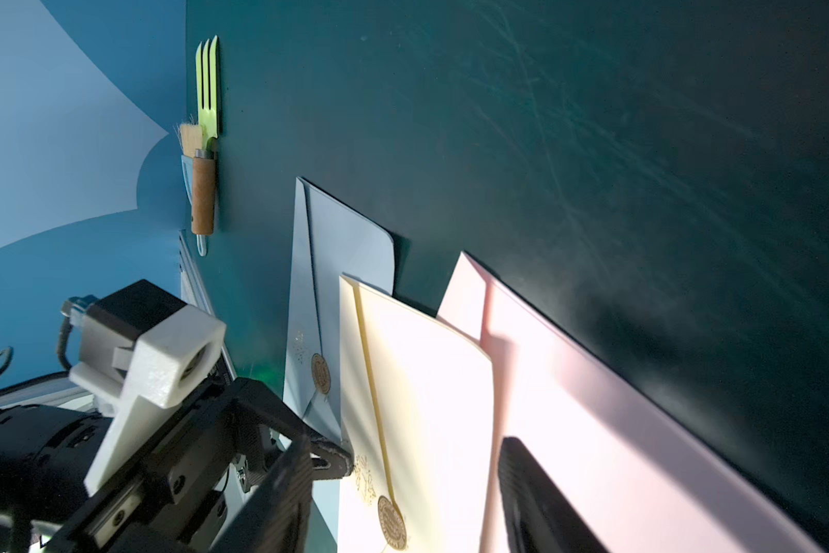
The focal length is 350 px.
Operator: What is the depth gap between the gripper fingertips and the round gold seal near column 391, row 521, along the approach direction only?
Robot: Around 0.049 m to go.
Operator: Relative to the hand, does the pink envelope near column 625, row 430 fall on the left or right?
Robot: Right!
